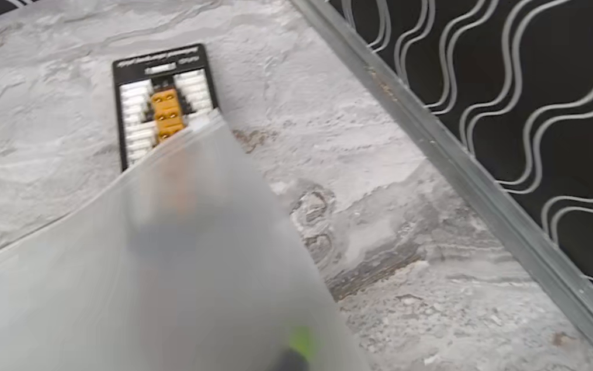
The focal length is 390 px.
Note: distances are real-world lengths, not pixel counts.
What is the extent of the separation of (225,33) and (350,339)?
245 millimetres

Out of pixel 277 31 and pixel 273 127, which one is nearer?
pixel 273 127

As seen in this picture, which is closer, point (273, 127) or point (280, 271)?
point (280, 271)

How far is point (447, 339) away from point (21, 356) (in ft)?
0.76

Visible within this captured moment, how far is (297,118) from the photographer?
28.4cm

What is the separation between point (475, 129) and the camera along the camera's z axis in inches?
11.54

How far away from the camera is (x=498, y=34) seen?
24.7cm

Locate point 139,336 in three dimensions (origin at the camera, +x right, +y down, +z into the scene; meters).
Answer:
(-0.087, 0.078, 0.205)

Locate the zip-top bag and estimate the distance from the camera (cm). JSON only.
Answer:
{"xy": [2, 332], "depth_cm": 20.4}

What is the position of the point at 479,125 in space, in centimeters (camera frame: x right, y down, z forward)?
(12.7, -3.8, 28.8)

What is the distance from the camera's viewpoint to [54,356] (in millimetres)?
198

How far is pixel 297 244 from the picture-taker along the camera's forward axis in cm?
23.5

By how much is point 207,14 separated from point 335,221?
0.690ft

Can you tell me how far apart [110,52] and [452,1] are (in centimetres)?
25.6

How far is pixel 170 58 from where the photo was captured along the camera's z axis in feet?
0.94

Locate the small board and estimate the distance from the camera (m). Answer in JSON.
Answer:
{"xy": [162, 83], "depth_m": 0.274}

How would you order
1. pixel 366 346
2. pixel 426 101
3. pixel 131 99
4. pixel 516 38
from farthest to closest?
pixel 426 101 > pixel 131 99 > pixel 516 38 > pixel 366 346

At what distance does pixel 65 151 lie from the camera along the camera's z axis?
26.8 cm

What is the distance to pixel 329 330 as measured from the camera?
0.21 meters
